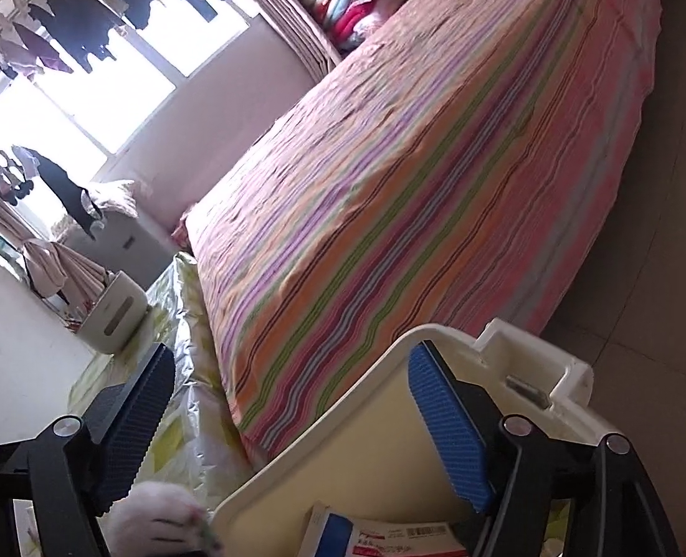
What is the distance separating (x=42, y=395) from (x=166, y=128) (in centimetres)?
209.8

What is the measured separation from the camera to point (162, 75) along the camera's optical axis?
2302mm

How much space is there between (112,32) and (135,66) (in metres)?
0.458

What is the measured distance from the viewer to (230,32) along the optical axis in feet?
7.985

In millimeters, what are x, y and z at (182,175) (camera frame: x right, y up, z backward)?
(-1157, 748, -2540)

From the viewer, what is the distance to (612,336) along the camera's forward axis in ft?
1.731

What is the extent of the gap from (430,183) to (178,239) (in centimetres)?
225.4

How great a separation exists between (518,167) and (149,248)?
2.156 metres

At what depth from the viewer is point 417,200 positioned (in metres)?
0.419

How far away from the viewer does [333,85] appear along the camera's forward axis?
46.23 inches

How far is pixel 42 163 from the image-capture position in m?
1.528

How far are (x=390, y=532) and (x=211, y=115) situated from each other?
112.61 inches

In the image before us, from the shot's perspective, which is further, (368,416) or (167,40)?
(167,40)

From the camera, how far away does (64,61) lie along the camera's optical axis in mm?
1682

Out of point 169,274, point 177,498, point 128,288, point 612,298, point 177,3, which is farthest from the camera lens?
point 177,3

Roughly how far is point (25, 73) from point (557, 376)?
2.742 meters

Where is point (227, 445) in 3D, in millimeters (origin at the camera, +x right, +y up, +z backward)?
(-110, -168, -344)

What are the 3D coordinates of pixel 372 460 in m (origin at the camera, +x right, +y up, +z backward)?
(0.022, -0.120, -0.234)

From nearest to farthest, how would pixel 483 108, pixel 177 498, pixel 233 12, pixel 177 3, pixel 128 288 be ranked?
pixel 177 498, pixel 483 108, pixel 128 288, pixel 177 3, pixel 233 12

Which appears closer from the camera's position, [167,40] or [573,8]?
[573,8]

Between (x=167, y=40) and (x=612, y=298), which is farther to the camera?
(x=167, y=40)

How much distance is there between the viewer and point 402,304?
1.405ft

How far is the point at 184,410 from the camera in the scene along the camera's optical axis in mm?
382
